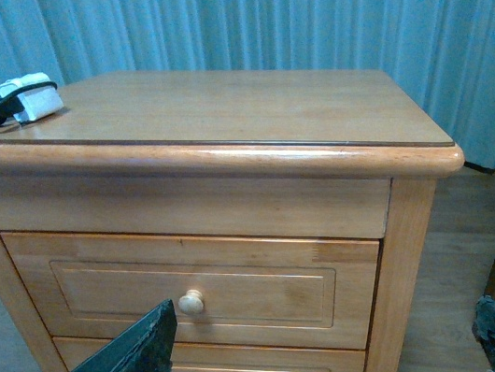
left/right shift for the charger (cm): left: 24.2
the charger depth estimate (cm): 32.9
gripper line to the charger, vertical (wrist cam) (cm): up: 0.4
